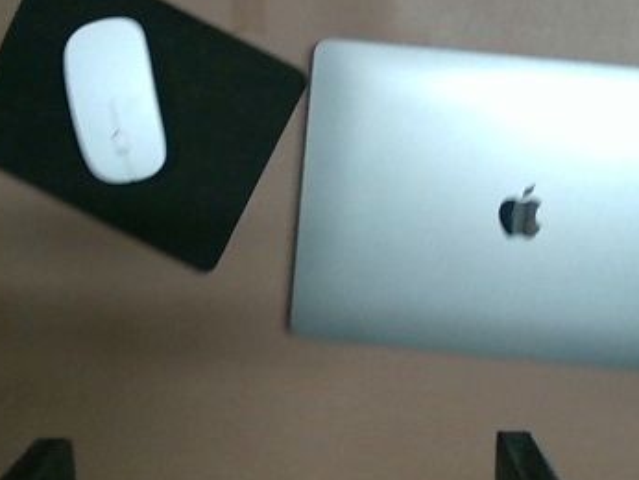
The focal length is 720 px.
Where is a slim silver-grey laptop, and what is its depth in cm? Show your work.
Location: (503, 204)
Edge pixels: (506, 355), (533, 59)
Apparent size = sqrt((533 - 506)**2 + (355 - 59)**2) = 297 px
Actual size ~ 20.9 cm
Depth = focal length * actual size / apparent size = 720 * 20.9 / 297 = 50.7 cm
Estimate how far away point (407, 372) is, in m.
0.516
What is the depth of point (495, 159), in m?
0.497
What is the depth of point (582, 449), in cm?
51.8
